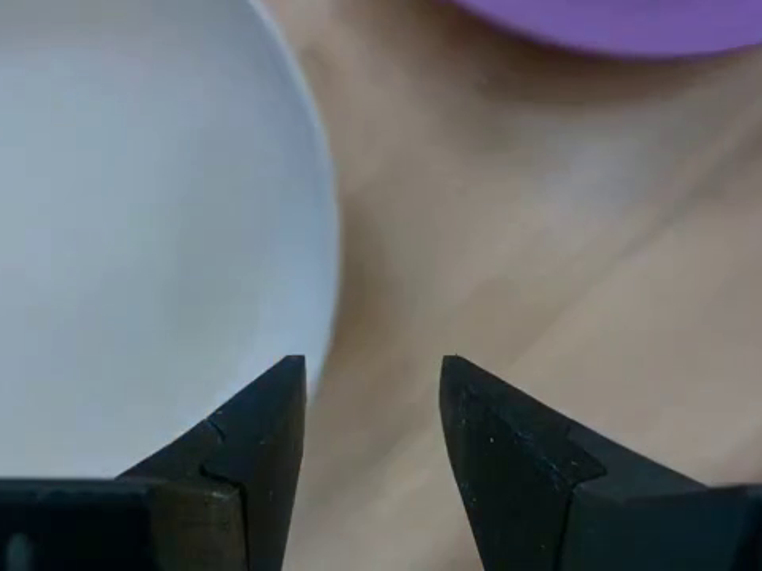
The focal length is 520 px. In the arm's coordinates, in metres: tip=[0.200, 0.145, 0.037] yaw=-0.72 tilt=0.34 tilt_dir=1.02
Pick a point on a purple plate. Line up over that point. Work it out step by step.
Purple plate: pixel (635, 29)
Spot straight below the gripper: (377, 350)
Offset right in the picture ~ 0.067 m
Offset up in the picture ~ 0.086 m
Picture right, in the arm's axes = (cos(yaw), sin(yaw)) = (cos(-0.72), sin(-0.72)) = (0.752, -0.659)
Picture up, in the arm's axes = (-sin(yaw), cos(yaw)) = (0.659, 0.752)
Move = offset right * picture right + offset up * picture up = 0.067 * (0.752, -0.659) + 0.086 * (0.659, 0.752) = (0.107, 0.021) m
New position = tip + move = (0.200, 0.145) + (0.107, 0.021) = (0.307, 0.166) m
Length of the move = sqrt(0.107**2 + 0.021**2) = 0.109 m
Lined up before moving (within 0.02 m)? 0.109 >= 0.02, so no
